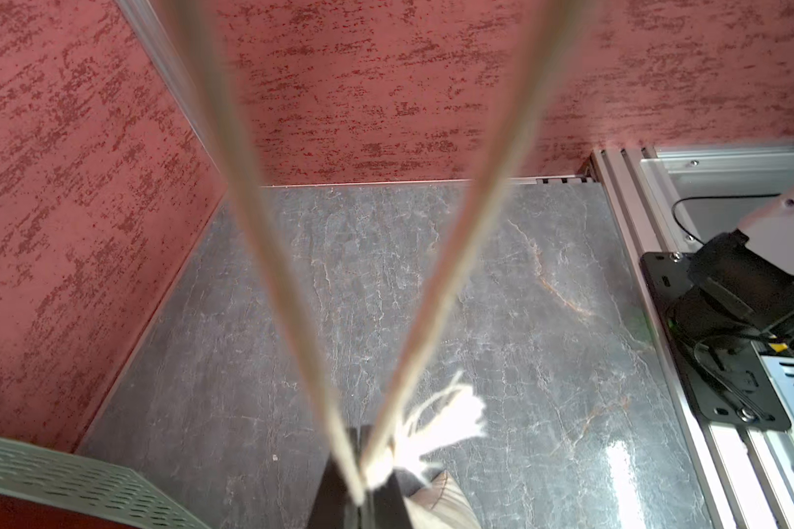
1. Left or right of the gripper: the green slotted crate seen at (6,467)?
left
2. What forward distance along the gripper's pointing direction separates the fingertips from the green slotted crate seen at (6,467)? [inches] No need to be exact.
around 4 in
